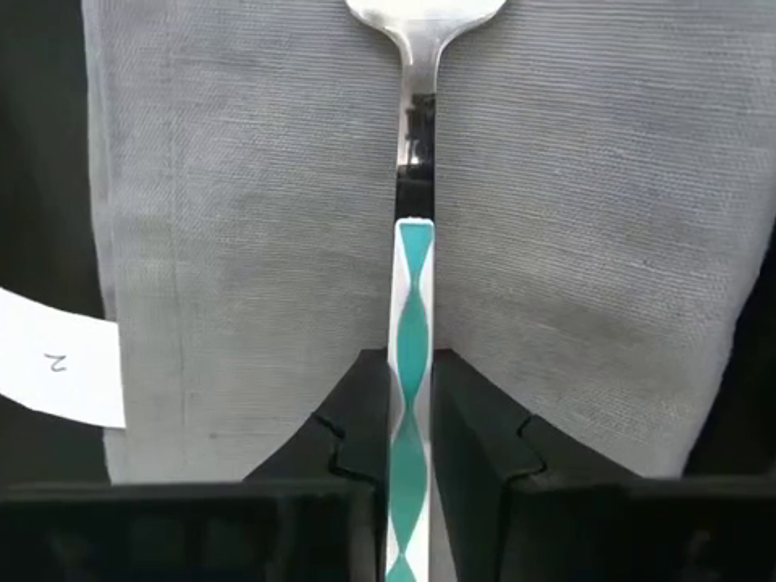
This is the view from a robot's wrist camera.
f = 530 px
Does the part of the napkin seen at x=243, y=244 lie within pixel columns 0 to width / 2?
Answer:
yes
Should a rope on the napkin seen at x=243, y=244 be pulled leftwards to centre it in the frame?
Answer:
no
